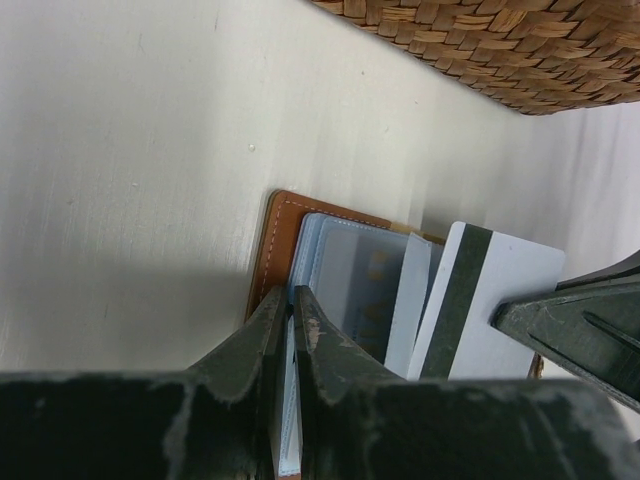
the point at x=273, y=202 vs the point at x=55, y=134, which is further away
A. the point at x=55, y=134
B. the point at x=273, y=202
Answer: B
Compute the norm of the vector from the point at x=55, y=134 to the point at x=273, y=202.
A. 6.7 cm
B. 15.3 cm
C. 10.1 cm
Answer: A
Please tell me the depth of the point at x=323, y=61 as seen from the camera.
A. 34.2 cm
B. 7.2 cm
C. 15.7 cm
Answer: C
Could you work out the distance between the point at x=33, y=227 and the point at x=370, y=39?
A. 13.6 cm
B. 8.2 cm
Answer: A
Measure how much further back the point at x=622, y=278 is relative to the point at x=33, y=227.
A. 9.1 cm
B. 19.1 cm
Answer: A
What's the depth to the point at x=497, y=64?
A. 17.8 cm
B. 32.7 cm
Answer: A
